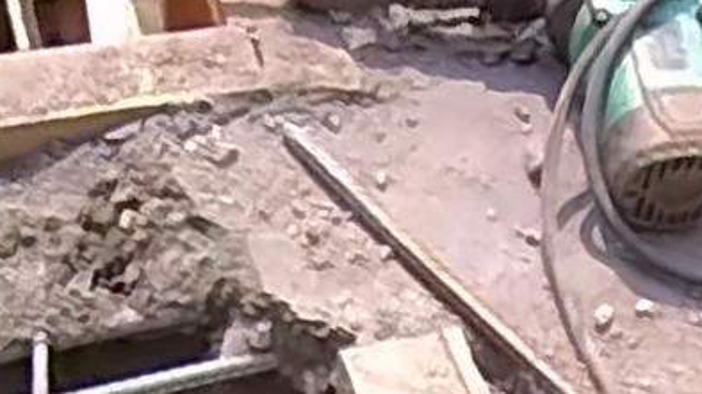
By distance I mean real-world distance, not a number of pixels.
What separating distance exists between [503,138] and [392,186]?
0.288 ft

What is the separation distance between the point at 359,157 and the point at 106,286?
6.83 inches

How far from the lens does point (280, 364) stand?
0.683 metres

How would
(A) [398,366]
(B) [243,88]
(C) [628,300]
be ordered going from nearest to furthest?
(A) [398,366] → (C) [628,300] → (B) [243,88]

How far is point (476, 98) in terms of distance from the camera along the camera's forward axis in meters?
0.804

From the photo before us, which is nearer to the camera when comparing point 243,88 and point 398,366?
point 398,366

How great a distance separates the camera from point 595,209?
28.65 inches

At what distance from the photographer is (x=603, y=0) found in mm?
754

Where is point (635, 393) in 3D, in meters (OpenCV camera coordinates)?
(0.154, 0.106, 0.649)

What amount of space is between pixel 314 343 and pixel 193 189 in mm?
126

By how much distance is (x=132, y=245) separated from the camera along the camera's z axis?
2.356 ft

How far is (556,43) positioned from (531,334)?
23.5cm

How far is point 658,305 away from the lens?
2.285ft

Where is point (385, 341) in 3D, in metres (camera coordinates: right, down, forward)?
(0.019, 0.079, 0.655)

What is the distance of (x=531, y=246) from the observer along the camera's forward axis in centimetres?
71.5

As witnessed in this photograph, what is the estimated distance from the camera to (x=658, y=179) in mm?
690

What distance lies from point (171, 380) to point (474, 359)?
170 mm

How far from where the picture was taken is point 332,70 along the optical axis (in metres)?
0.793

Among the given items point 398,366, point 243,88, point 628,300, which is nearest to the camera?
point 398,366

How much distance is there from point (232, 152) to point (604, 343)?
25.1 centimetres

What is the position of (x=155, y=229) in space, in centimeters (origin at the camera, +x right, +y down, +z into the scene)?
(-11.6, 1.9, 72.1)

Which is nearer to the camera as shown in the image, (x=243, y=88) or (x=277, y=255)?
(x=277, y=255)
